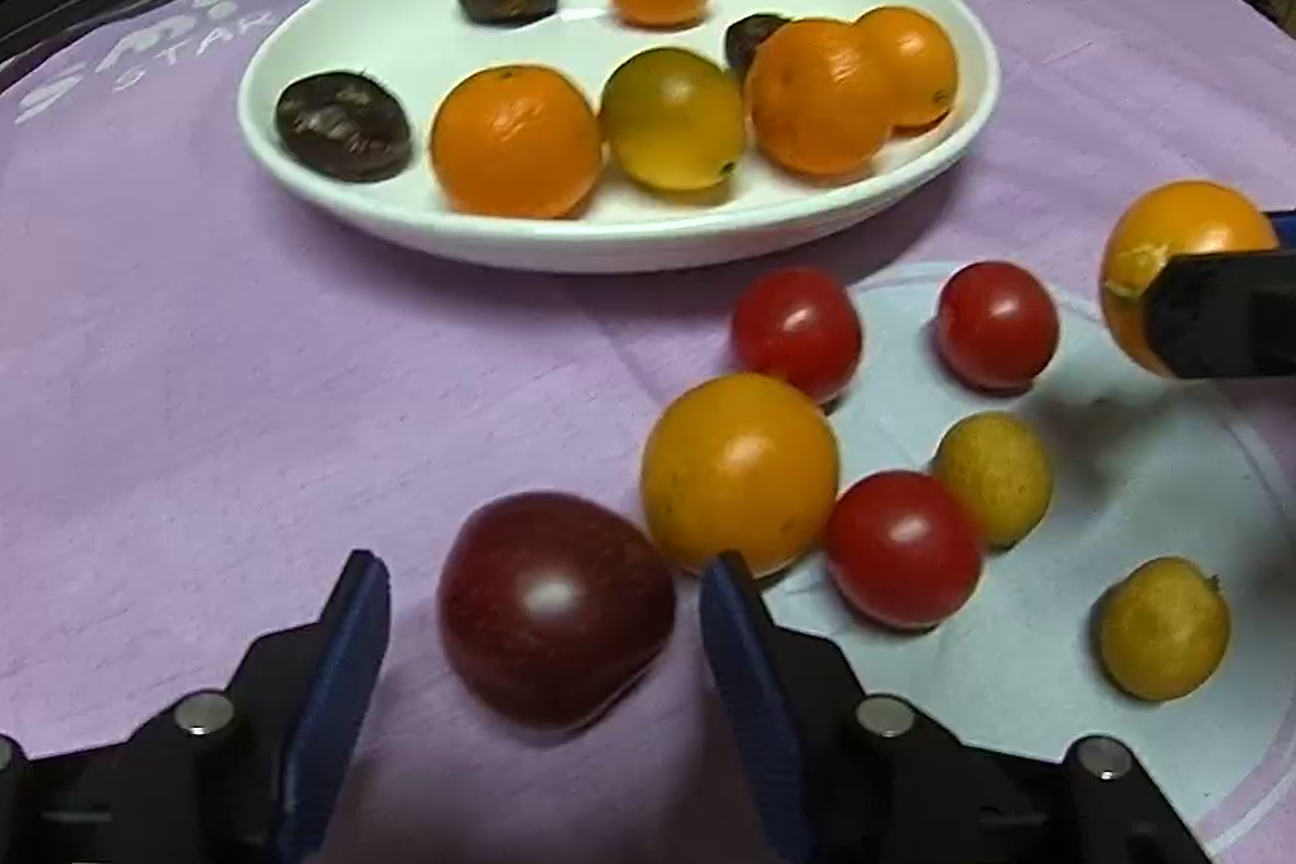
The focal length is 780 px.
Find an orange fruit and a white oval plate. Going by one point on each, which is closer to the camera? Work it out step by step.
Orange fruit: pixel (517, 145), depth ~ 18.3 cm
White oval plate: pixel (391, 25), depth ~ 29.5 cm
Comparison: 18.3 < 29.5
Closer to the camera: orange fruit
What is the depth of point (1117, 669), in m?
0.106
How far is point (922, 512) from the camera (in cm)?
12.0
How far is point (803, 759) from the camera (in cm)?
7.1
